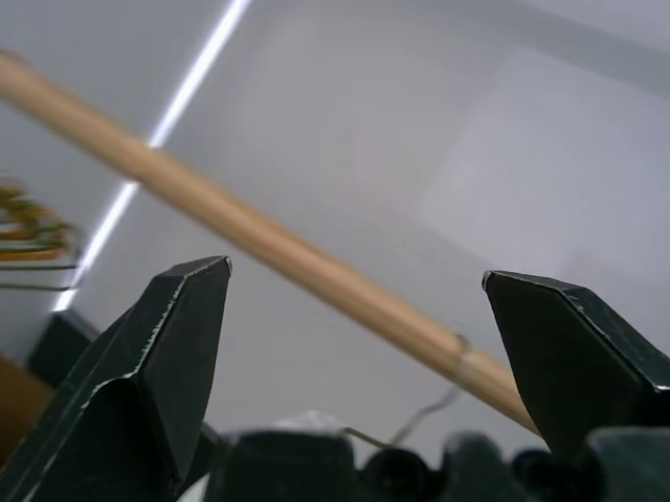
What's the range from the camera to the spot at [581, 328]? Approx. 2.7 inches
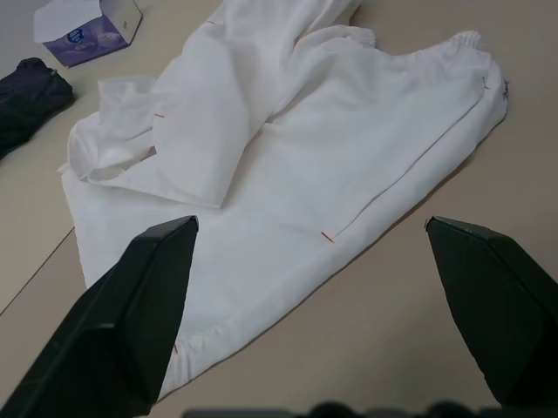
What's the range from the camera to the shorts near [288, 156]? Approx. 9.9 inches
